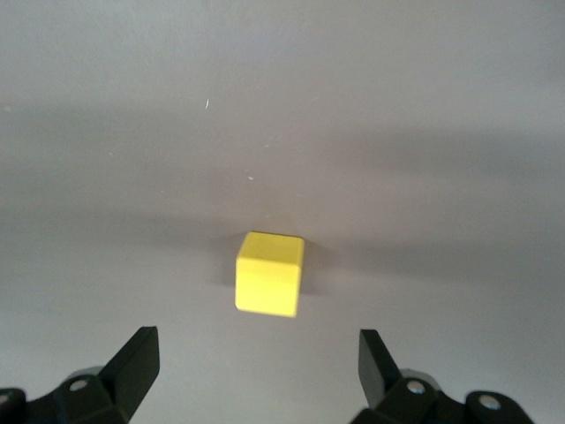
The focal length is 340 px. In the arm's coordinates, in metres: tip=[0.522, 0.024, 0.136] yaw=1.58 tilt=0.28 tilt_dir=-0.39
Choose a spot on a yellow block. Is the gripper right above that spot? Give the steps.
Yellow block: at (269, 258)
Where the gripper would land: (288, 221)
Error right in the picture: about -0.011 m
Error up in the picture: about -0.013 m
Picture right, in the arm's axes = (cos(yaw), sin(yaw)) = (cos(1.58), sin(1.58)) = (-0.009, 1.000)
Picture up, in the arm's axes = (-sin(yaw), cos(yaw)) = (-1.000, -0.009)
Move = error right * picture right + error up * picture up = -0.011 * (-0.009, 1.000) + (-0.013) * (-1.000, -0.009) = (0.013, -0.011) m
Target = tip + move = (0.522, 0.024) + (0.013, -0.011) = (0.535, 0.013) m
Length of the move = sqrt(0.013^2 + (-0.011)^2) = 0.017 m
Lined up (within 0.02 m)? 0.017 < 0.02, so yes
